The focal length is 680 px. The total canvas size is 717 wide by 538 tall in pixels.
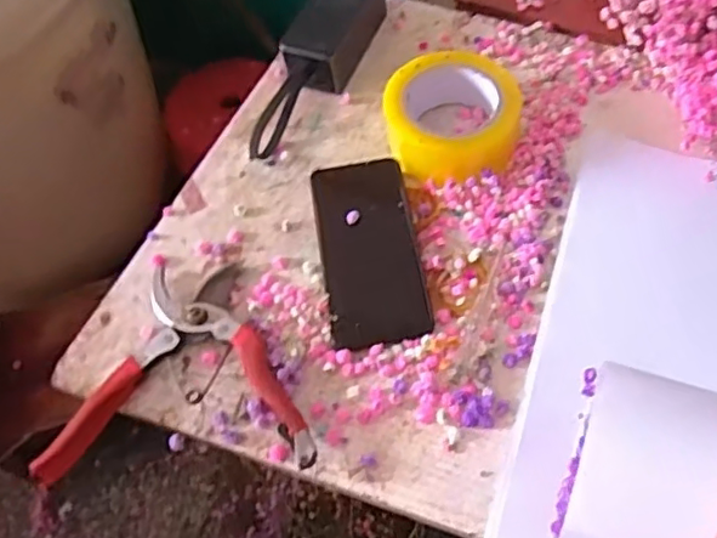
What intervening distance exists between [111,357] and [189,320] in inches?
2.56

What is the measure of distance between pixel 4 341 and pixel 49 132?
30.4cm

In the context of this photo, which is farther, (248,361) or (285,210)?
(285,210)

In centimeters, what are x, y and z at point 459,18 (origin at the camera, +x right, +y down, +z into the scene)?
(10.5, -25.9, 68.5)

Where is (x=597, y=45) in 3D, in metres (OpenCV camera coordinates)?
(0.240, -0.225, 0.644)

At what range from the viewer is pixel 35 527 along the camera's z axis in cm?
110.8

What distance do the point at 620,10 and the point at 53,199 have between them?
85.2cm

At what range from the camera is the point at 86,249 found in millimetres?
1194

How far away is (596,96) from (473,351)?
292mm

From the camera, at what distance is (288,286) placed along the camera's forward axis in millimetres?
541

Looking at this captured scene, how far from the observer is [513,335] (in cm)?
49.0

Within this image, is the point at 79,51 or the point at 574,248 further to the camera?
the point at 79,51

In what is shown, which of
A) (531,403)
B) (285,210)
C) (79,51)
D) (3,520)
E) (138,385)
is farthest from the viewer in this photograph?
(3,520)

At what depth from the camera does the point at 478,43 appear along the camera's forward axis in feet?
2.169

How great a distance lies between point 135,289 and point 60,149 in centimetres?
55.4

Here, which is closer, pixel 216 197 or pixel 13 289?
pixel 216 197

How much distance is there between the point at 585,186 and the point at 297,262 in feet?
0.807

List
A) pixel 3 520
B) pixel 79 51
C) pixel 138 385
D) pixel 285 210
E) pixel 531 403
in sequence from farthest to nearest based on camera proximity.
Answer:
pixel 3 520 → pixel 79 51 → pixel 285 210 → pixel 138 385 → pixel 531 403

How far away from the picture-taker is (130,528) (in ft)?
3.588

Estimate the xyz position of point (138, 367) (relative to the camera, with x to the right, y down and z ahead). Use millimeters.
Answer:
(-150, 68, 513)

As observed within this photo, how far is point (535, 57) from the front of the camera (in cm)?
64.0

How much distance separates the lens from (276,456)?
1.566 feet

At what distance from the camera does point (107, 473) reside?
114.3 cm
